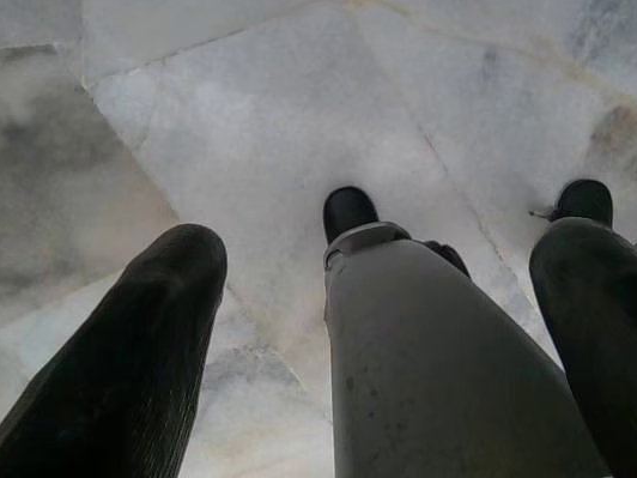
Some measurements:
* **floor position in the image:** [259, 96]
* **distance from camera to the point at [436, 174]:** 59 cm
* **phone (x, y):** no phone in view
